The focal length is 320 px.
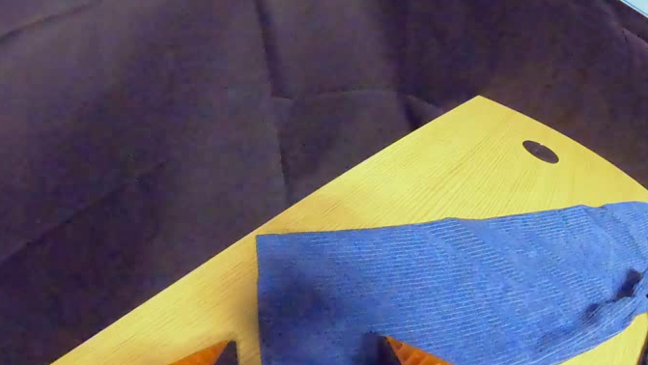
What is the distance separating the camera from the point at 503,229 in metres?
0.213

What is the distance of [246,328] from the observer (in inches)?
6.05

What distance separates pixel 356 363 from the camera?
0.445ft

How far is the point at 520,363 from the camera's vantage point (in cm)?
12.5

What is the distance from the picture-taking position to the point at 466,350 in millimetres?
137

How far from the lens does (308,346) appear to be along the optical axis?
0.145 m
